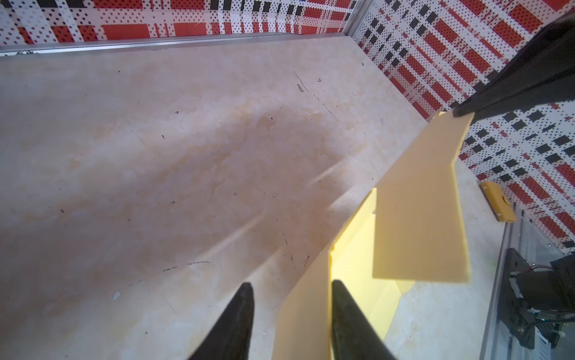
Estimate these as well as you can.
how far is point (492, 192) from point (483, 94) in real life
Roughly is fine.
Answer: Looks like 0.60m.
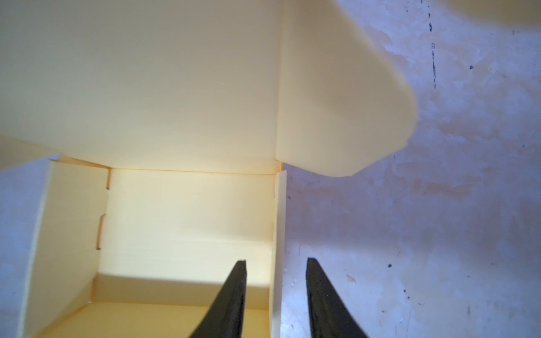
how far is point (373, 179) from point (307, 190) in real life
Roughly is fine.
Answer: Looks like 0.06m.
